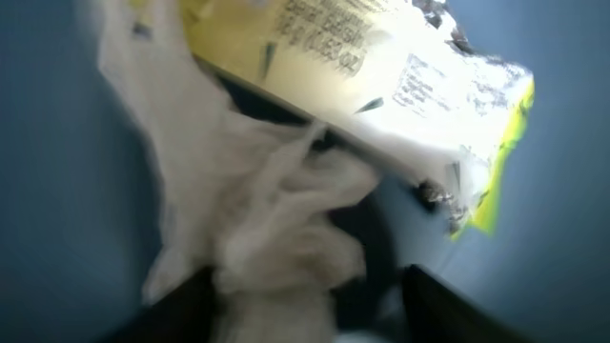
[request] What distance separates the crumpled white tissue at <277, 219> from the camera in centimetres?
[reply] 7.9 centimetres
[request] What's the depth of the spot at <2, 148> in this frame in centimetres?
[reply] 8.7 centimetres
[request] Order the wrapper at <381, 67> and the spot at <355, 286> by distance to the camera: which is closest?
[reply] the wrapper at <381, 67>
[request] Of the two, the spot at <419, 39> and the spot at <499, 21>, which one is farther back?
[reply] the spot at <499, 21>
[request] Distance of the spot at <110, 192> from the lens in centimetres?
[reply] 9.5 centimetres
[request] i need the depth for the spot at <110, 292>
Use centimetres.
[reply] 9.5 centimetres
